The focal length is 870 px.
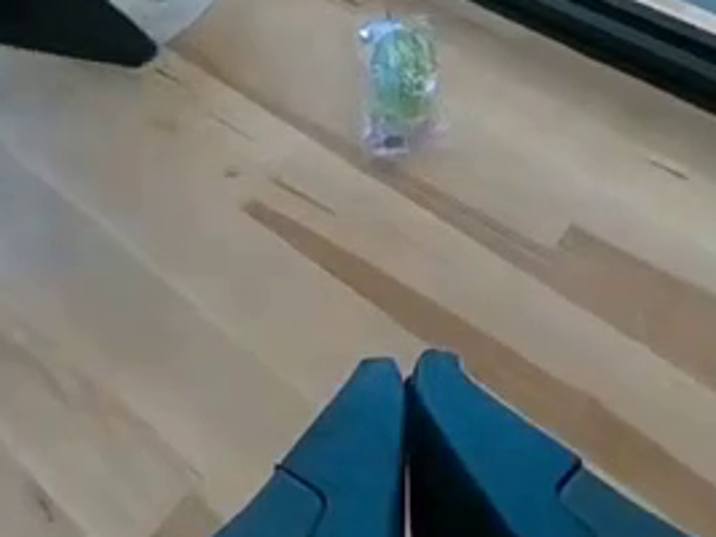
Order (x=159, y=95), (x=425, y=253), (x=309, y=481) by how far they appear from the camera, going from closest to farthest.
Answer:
(x=309, y=481)
(x=425, y=253)
(x=159, y=95)

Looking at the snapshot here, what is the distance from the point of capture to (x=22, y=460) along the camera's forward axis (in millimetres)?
339

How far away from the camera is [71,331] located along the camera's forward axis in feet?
1.184

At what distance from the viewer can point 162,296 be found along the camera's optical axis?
359mm

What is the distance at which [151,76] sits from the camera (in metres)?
0.416

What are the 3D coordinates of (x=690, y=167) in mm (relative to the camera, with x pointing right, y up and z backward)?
(126, 39, -334)

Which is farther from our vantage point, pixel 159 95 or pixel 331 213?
pixel 159 95

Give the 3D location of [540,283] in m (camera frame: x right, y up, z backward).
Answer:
(0.067, -0.005, -0.326)

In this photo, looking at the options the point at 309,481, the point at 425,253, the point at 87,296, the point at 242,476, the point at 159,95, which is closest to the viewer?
the point at 309,481

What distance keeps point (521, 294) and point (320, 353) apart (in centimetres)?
7.9

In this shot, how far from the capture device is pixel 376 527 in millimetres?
65

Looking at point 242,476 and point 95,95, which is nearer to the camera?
point 242,476

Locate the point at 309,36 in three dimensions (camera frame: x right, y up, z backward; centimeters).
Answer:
(-2.3, 10.9, -40.6)

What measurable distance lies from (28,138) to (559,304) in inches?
10.35

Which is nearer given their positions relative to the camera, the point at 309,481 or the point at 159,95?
the point at 309,481

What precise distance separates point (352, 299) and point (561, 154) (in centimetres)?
10.2

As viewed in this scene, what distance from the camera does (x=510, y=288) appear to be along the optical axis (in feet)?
1.077

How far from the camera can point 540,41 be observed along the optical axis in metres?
0.376

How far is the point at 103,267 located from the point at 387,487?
12.64 inches

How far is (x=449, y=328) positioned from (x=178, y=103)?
0.173 m

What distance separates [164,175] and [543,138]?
0.165 meters

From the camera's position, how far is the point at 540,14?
0.374 meters

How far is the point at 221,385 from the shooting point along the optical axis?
13.20 inches
